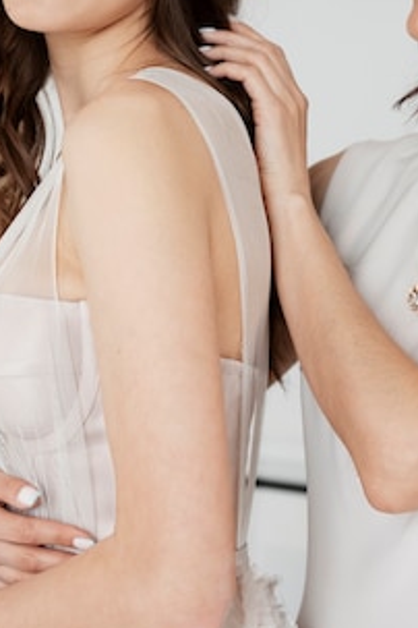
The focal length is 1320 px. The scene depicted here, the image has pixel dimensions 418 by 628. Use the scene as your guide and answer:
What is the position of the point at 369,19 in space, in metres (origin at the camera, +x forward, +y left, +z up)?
(3.10, -0.38, 0.70)

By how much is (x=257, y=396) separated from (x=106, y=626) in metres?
0.33

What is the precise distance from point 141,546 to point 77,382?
0.68 ft

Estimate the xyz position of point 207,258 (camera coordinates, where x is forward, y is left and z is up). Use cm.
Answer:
(124, 0, 5)

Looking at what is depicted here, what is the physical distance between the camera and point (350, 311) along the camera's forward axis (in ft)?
4.60

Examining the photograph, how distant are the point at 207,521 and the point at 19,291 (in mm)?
335

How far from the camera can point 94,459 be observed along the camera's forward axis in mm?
1387

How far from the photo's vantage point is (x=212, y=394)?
120 cm

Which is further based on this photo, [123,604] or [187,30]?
[187,30]

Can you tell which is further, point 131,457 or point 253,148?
point 253,148

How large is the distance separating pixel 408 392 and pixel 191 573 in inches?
11.6

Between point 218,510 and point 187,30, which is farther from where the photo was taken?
point 187,30

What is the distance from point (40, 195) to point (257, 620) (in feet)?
1.70

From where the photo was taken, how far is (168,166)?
1.24 meters

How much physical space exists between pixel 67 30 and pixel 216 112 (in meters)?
0.24

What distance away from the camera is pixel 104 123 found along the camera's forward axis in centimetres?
125

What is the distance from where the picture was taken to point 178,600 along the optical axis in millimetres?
1221

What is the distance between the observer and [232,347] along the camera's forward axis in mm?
1361

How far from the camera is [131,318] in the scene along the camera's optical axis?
119 cm

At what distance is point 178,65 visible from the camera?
1.50 m

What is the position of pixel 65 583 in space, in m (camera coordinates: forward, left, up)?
(1.27, 0.14, -0.26)
